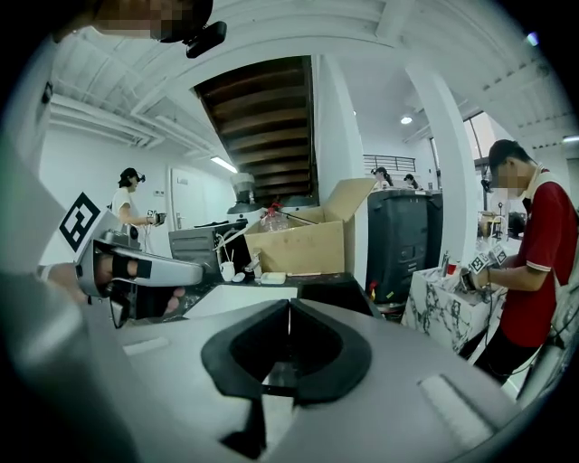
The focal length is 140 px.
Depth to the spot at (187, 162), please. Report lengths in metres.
I'd say 2.382 metres.
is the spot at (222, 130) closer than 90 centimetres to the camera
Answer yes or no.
no
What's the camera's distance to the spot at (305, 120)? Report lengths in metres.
Maybe 1.461 metres.
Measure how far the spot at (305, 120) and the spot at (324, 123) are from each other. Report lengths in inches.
roughly 10.8 inches
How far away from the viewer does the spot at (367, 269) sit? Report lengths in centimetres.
It's about 106.2 centimetres away.
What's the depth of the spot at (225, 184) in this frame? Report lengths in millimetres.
Looks like 3810 millimetres.
